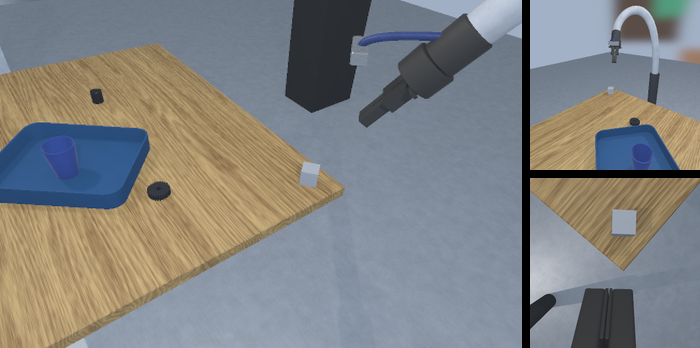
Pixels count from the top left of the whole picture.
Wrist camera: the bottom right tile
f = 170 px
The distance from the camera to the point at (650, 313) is 110.6 cm.
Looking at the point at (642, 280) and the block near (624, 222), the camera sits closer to the block near (624, 222).
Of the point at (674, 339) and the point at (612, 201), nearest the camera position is the point at (612, 201).
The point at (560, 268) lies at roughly 106.5 cm from the camera.
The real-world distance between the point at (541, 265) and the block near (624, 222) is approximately 91.5 cm.
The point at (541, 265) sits 106.0 cm from the camera.
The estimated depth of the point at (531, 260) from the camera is 105.6 cm.
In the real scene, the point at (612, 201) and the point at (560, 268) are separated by 83.5 cm, point to point.
